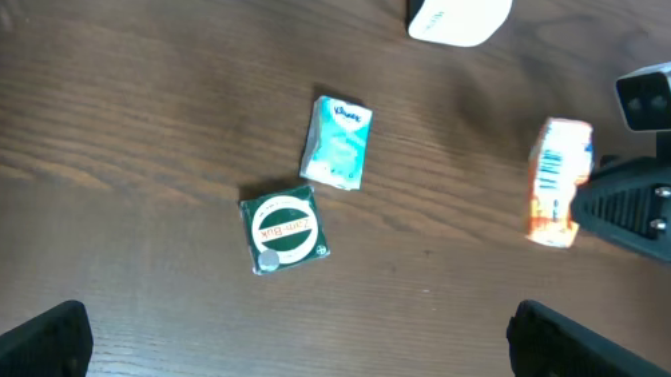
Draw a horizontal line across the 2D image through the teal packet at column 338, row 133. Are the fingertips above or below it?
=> below
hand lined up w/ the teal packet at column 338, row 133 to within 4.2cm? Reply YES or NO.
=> NO
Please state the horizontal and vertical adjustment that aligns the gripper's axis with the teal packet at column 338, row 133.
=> right 3.7cm, down 6.4cm
